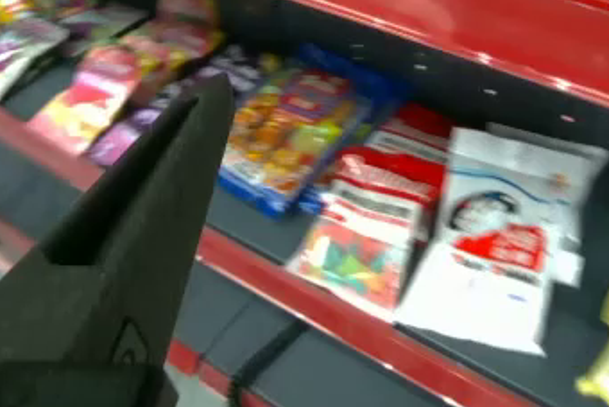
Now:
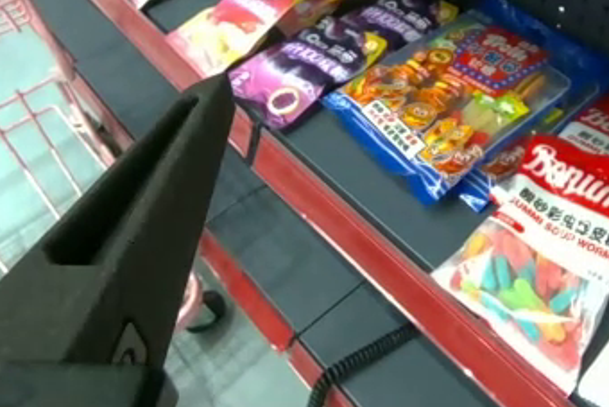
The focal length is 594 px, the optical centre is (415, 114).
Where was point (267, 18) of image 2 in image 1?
[118, 93]
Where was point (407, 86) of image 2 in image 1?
[246, 130]
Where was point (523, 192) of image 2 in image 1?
[342, 192]
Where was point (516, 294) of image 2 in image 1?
[347, 266]
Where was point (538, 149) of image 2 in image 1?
[345, 158]
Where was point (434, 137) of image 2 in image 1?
[272, 165]
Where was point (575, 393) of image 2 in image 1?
[397, 322]
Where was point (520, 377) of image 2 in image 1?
[358, 323]
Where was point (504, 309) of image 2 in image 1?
[339, 278]
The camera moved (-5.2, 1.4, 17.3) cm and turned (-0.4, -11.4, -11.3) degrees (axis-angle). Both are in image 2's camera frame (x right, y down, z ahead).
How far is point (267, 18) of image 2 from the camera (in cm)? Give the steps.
Match in image 1: (118, 93)
Lens distortion: small
Corrected for the turn = (118, 93) rotated by (0.4, 11.4, 11.3) degrees = (262, 48)
Parallax in y = 48 - 18 = 30 px
Pixels from centre = 48 - 114 = -66 px
Depth = (focal length * move down - pixels from centre * move ahead) / parallax = (594 * 1.4 - (-66) * 17.3) / 30 = (831.6 - (-1141.8)) / 30 = 1973.4 / 30 = 65.8 cm
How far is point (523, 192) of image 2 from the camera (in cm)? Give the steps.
Match in image 1: (342, 192)
Lens distortion: small
Corrected for the turn = (342, 192) rotated by (0.4, 11.4, 11.3) degrees = (447, 183)
Parallax in x = 447 - 523 = -76 px
Pixels from centre = 447 - 415 = 32 px
Depth = (focal length * move right - pixels from centre * move ahead) / parallax = (594 * (-5.2) - 32 * 17.3) / (-76) = (-3088.8 - 553.6) / (-76) = -3642.4 / (-76) = 47.9 cm
